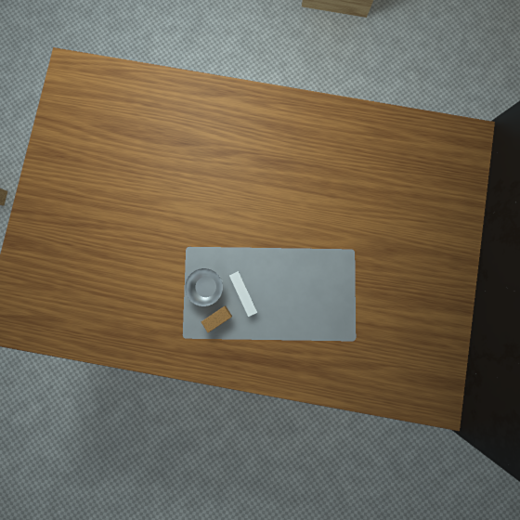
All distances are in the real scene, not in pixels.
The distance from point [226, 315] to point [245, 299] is 63 millimetres.
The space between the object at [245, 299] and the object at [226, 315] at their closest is 38 millimetres.
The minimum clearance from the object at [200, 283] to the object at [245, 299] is 22 millimetres.
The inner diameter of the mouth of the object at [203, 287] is 94 millimetres.
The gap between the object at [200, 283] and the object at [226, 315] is 21 millimetres.
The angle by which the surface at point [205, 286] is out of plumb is 90°.
